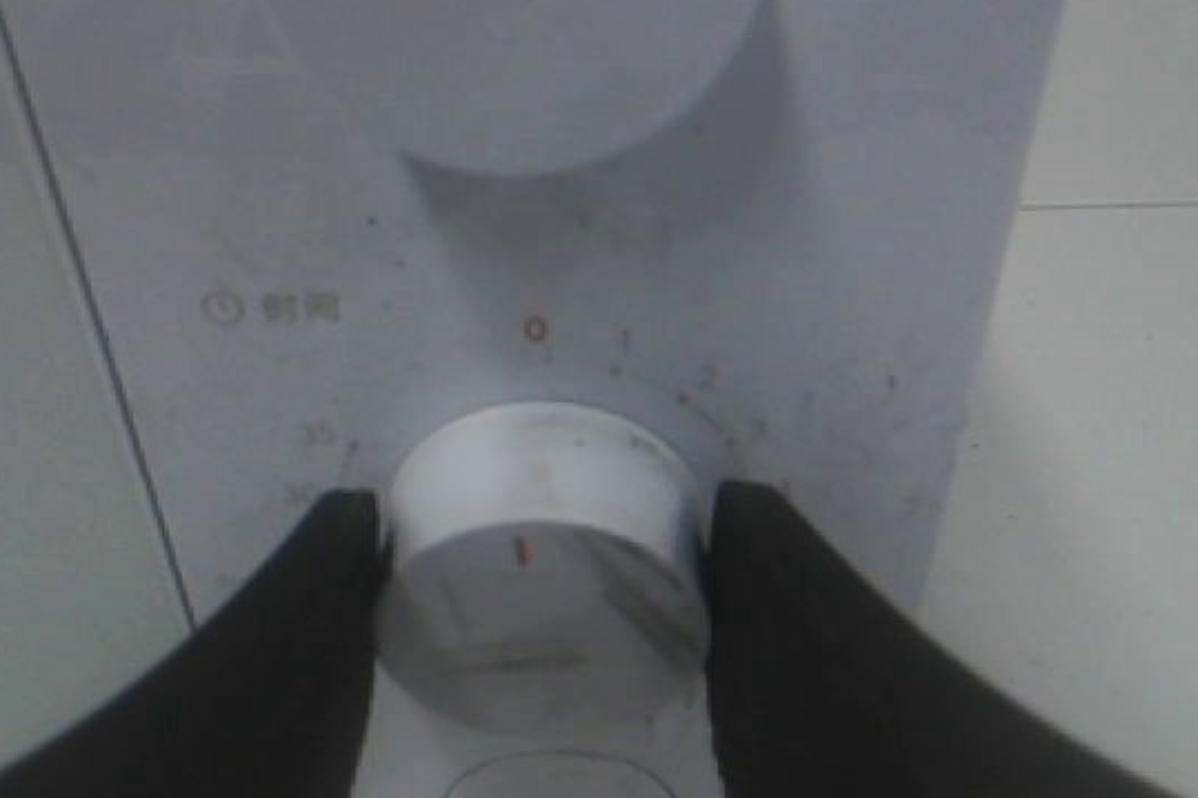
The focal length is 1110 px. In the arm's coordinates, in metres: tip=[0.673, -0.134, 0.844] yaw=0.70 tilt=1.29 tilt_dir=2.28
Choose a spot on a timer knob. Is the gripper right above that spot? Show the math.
Timer knob: pixel (534, 590)
Spot straight below the gripper: (539, 568)
Gap right in the image ~ 0.000 m
Gap up in the image ~ -0.006 m
Image right, in the arm's axes = (cos(yaw), sin(yaw)) = (cos(0.70), sin(0.70)) = (0.765, 0.644)
Image up, in the arm's axes = (-sin(yaw), cos(yaw)) = (-0.644, 0.765)
Move = gap right * image right + gap up * image up = 0.000 * (0.765, 0.644) + (-0.006) * (-0.644, 0.765) = (0.004, -0.005) m
Target = tip + move = (0.673, -0.134) + (0.004, -0.005) = (0.677, -0.139) m
Length of the move = sqrt(0.004**2 + (-0.005)**2) = 0.006 m
Lined up (within 0.02 m)? 0.006 < 0.02, so yes
